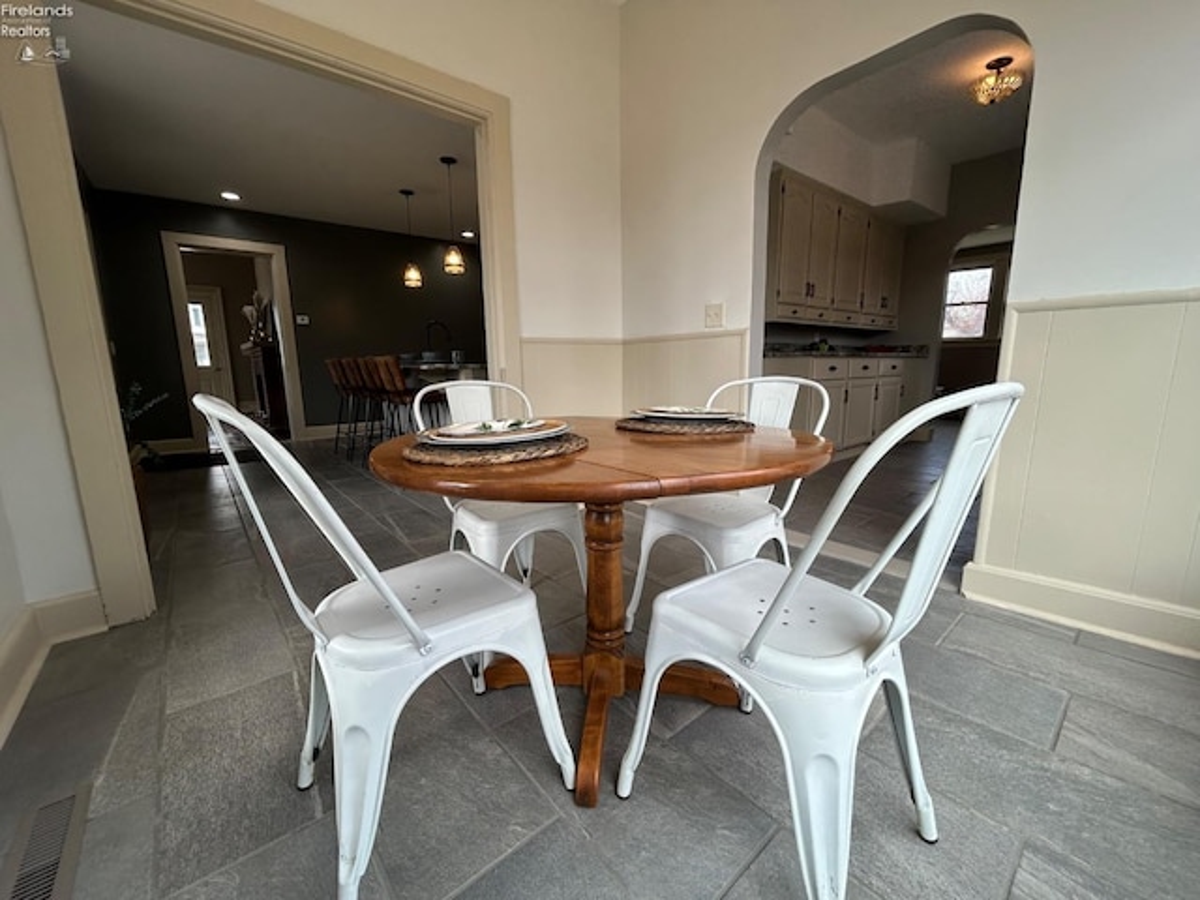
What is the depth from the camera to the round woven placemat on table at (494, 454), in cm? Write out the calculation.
Opposite edges: (404, 458), (587, 446)
Physical size across the line of sight ≈ 36.4 cm
Size in the image = √((587 − 404)² + (458 − 446)²) = 183 px
Focal length ≈ 490 px
Distance = focal length × physical size ÷ size in the image = 490 × 36.4 ÷ 183 = 97.5 cm
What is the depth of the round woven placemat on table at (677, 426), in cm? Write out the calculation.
Opposite edges: (615, 426), (754, 428)
Physical size across the line of sight ≈ 36.2 cm
Size in the image = √((754 − 615)² + (428 − 426)²) = 139 px
Distance = focal length × physical size ÷ size in the image = 490 × 36.2 ÷ 139 = 127.6 cm
